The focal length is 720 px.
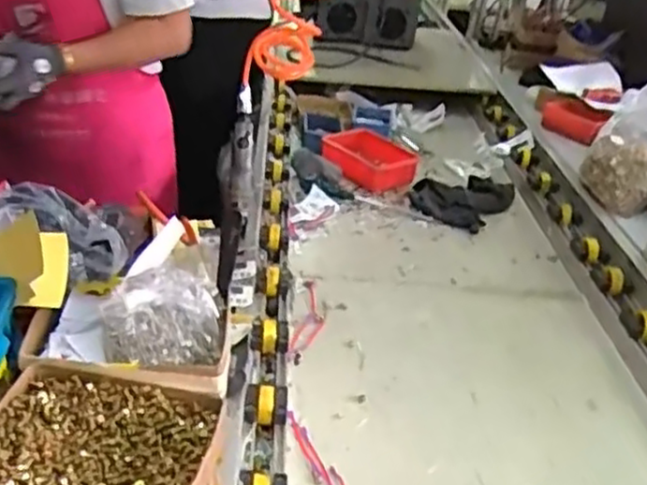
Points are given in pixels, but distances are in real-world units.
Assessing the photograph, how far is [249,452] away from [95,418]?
0.634 feet

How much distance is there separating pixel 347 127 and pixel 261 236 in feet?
2.193

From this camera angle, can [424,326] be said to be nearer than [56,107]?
Yes

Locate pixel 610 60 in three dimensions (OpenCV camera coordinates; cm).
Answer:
(72.6, -45.6, 198.0)

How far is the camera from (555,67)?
189.4 cm

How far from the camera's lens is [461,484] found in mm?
826

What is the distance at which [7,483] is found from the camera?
23.36 inches

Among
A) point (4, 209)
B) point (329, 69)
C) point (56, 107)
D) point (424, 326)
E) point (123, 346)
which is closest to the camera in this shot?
point (123, 346)

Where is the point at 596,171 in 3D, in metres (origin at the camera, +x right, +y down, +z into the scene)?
(0.496, -0.124, 1.394)

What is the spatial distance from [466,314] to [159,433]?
627 millimetres

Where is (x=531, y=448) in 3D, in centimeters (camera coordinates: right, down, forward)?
(25.4, 25.5, 89.3)

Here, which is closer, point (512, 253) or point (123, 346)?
point (123, 346)

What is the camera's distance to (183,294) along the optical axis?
827 millimetres

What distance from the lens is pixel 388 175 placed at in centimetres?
160.0

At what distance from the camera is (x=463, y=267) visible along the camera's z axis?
1.338 metres

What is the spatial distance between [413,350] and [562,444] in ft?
0.783

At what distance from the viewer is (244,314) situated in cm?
97.8

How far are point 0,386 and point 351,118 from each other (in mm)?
1303

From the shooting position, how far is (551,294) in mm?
1257

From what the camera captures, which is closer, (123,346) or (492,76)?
(123,346)

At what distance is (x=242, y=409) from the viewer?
80.4 cm

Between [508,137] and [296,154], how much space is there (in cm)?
53.5

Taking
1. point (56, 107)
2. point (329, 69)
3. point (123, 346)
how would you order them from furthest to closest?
point (329, 69), point (56, 107), point (123, 346)
